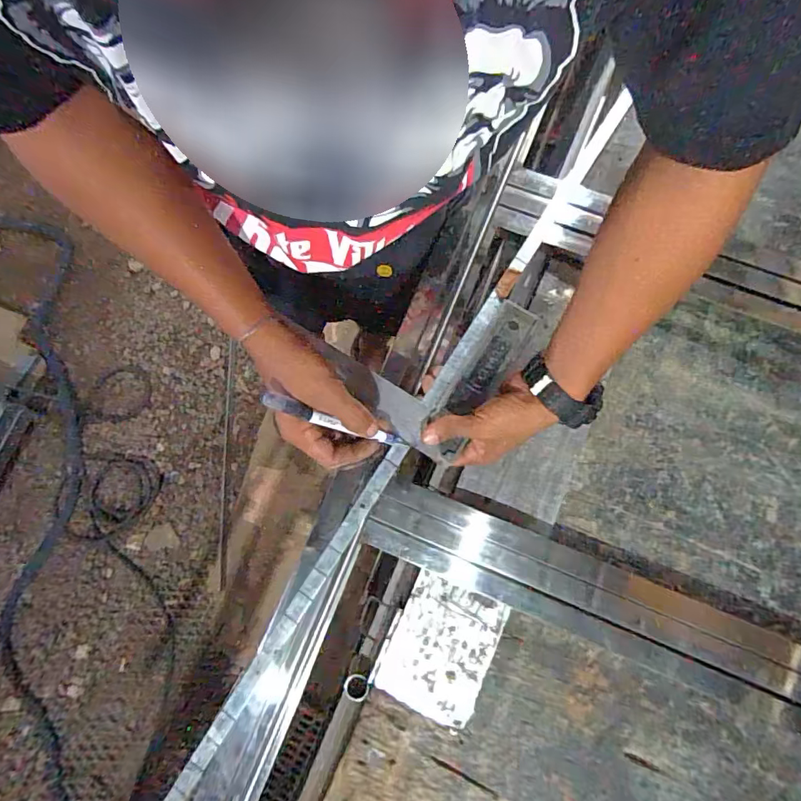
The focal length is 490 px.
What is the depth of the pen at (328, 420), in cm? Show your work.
Edge pixels: (262, 394), (403, 444)
Physical size across the view ≈ 13.7 cm
Apparent size = √((403 - 262)² + (444 - 394)²) = 150 px
Depth = focal length × physical size / apparent size = 490 × 13.7 / 150 = 44.8 cm
